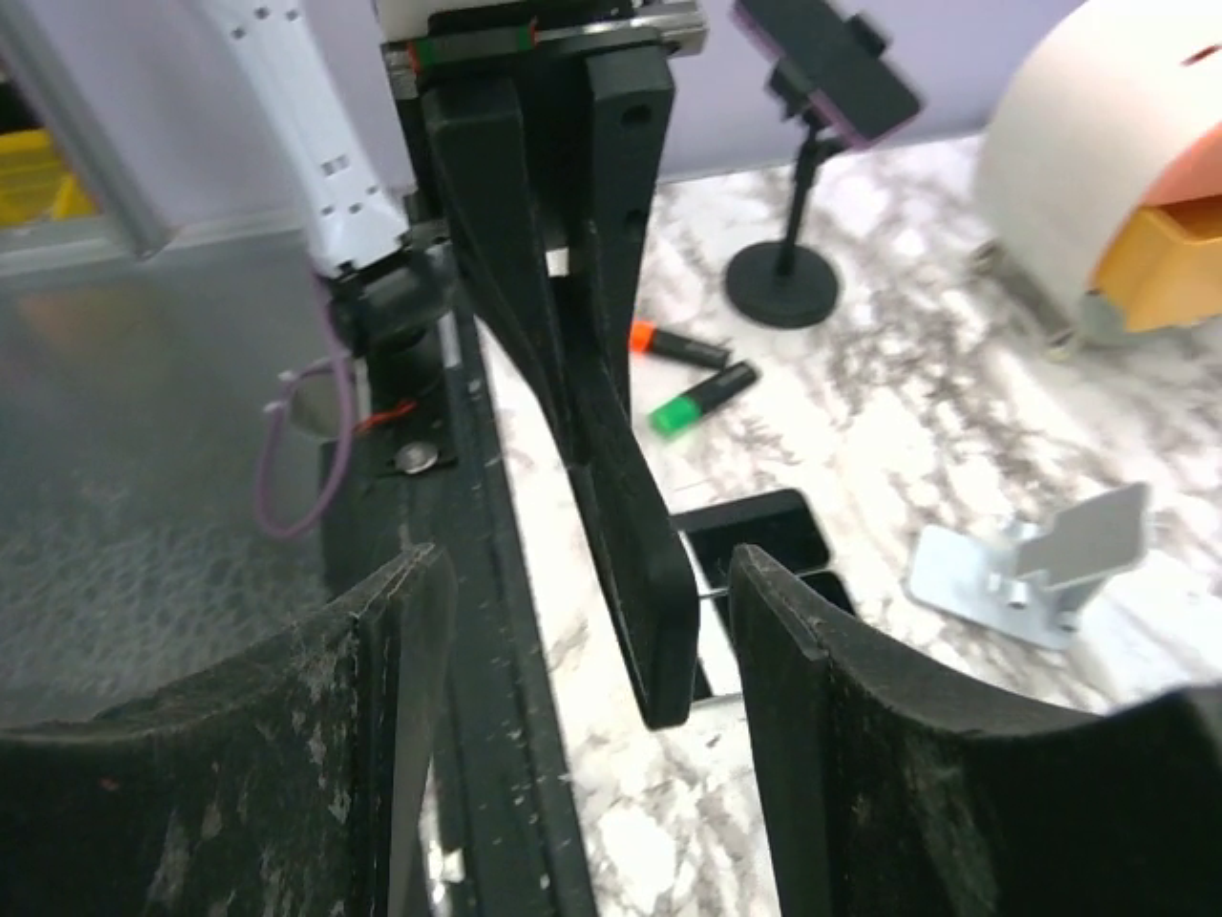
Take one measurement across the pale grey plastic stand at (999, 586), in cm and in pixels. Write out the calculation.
Real size ≈ 14.6 cm
Endpoints: (919, 603), (1142, 557)
Size in the image = √((1142 − 919)² + (603 − 557)²) = 228 px
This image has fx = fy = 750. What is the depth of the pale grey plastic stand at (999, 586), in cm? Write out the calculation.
Distance = focal length × real size / size in the image = 750 × 14.6 / 228 = 48.0 cm
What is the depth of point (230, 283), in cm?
74.5
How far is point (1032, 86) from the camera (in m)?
0.586
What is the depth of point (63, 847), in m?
0.050
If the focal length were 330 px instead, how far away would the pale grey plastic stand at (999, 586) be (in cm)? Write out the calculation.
Distance = focal length × real size / size in the image = 330 × 14.6 / 228 = 21.1 cm
